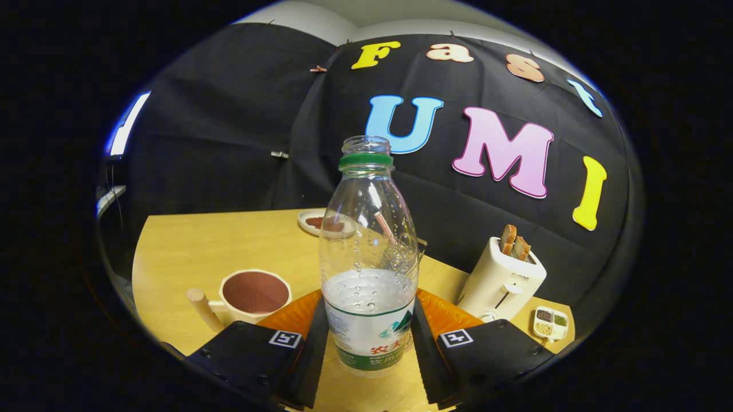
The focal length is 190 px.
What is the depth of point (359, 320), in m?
0.086
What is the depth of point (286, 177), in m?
1.018
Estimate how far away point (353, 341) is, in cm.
8.8
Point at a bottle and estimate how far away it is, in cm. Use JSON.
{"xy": [367, 244], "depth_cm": 8.9}
